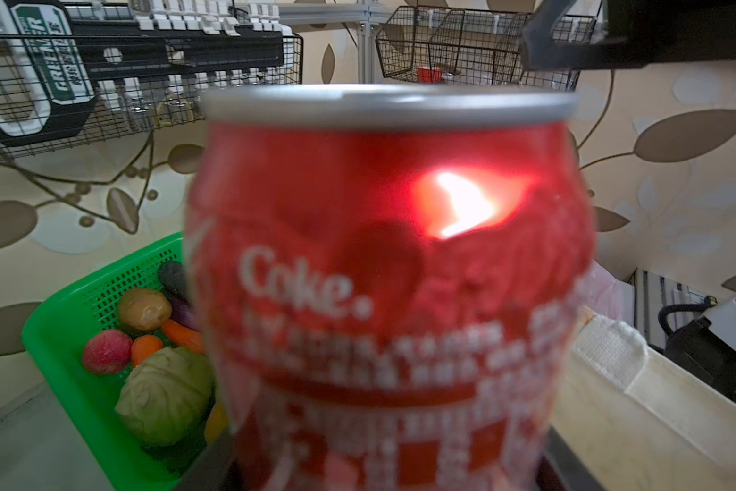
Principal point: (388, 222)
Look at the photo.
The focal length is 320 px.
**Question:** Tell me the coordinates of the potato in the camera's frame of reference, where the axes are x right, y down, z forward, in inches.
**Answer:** (-14.3, 4.6, 18.3)

